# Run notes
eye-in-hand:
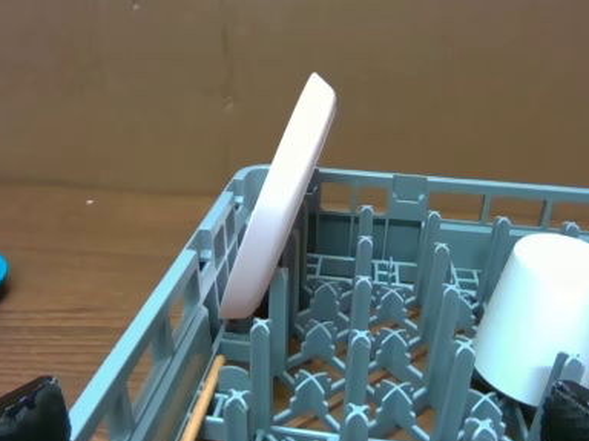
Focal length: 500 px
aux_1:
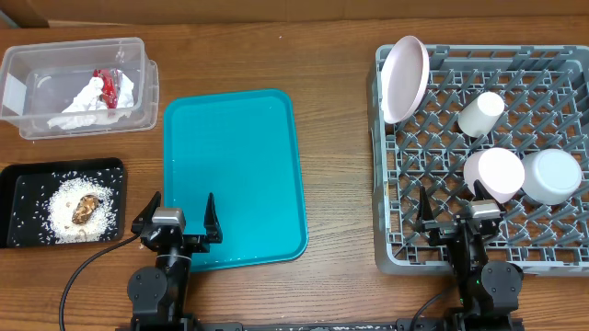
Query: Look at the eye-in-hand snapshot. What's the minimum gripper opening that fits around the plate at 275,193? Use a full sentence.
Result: The physical width of the plate at 275,193 comes out to 2.4 cm.
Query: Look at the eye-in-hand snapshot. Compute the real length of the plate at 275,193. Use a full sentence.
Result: Based on the photo, the length of the plate at 275,193 is estimated at 15.4 cm.
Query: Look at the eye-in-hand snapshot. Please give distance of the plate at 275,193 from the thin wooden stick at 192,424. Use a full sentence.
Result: Going straight from the plate at 275,193 to the thin wooden stick at 192,424 covers 14.1 cm.
